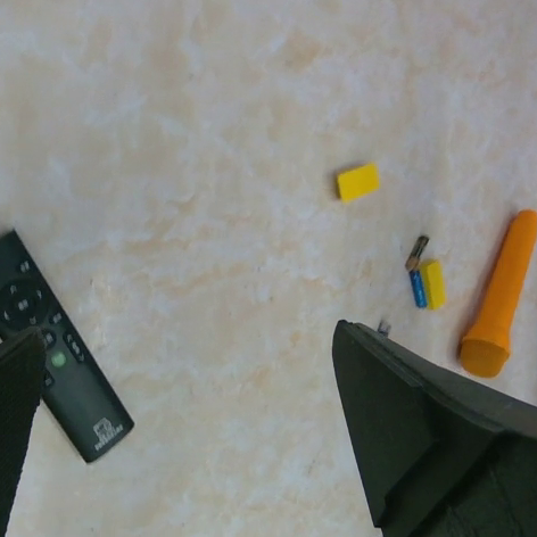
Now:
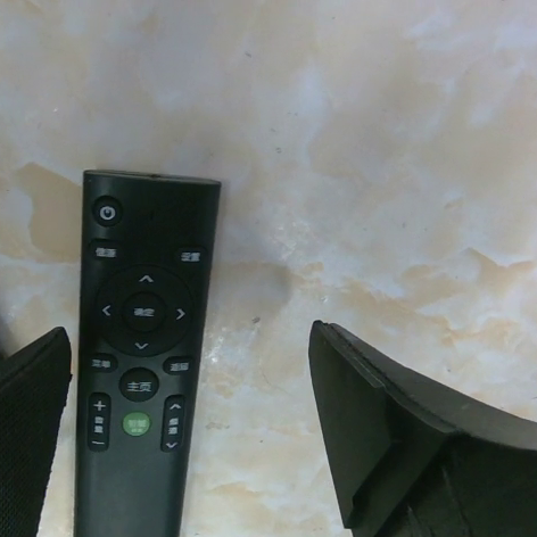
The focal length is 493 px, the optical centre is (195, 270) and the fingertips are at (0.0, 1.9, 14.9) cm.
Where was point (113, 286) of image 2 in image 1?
[1, 302]
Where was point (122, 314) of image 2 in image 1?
[13, 312]
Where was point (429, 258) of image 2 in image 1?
[152, 213]
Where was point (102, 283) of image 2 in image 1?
out of view
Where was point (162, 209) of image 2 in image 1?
out of view
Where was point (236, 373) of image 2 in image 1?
[97, 313]
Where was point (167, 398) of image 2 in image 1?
[63, 337]
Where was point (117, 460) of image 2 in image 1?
[63, 383]
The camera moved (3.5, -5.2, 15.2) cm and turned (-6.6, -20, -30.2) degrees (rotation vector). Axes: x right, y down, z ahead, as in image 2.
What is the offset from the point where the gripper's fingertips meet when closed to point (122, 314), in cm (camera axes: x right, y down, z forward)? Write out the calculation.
In image 1: (13, 312)
Lens distortion: small
Corrected for the turn = (13, 312) rotated by (6.6, 20, 30.2) degrees = (203, 208)
Disparity in y = 208 - 314 = -106 px
Pixels from centre = 208 - 270 = -62 px
Depth = (focal length * move down - pixels from centre * move ahead) / disparity = (493 * (-5.2) - (-62) * 15.2) / (-106) = (-2563.6 - (-942.4)) / (-106) = -1621.2 / (-106) = 15.3 cm
Right of the camera = (x - centre x) * depth / focal length = (122 - 195) * 15.3 / 493 = -2.3 cm
Down from the camera = (y - centre y) * depth / focal length = (314 - 270) * 15.3 / 493 = 1.4 cm
From the fingertips = (right, down, depth) - fingertips = (-2.3, 1.4, 15.3) - (0.0, 1.9, 14.9) = (-2.3, -0.5, 0.4) cm
Is that point where the fingertips would close? maybe
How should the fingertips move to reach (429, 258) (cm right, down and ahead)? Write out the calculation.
In image 1: (152, 213)
Lens distortion: small
Corrected for the turn = (152, 213) rotated by (6.6, 20, 30.2) degrees = (373, 185)
Disparity in y = 185 - 258 = -73 px
Pixels from centre = 185 - 270 = -85 px
Depth = (focal length * move down - pixels from centre * move ahead) / disparity = (493 * (-5.2) - (-85) * 15.2) / (-73) = (-2563.6 - (-1292)) / (-73) = -1271.6 / (-73) = 17.4 cm
Right of the camera = (x - centre x) * depth / focal length = (429 - 195) * 17.4 / 493 = 8.3 cm
Down from the camera = (y - centre y) * depth / focal length = (258 - 270) * 17.4 / 493 = -0.4 cm
From the fingertips = (right, down, depth) - fingertips = (8.3, -0.4, 17.4) - (0.0, 1.9, 14.9) = (8.3, -2.3, 2.5) cm
Is that point where the fingertips would close? no
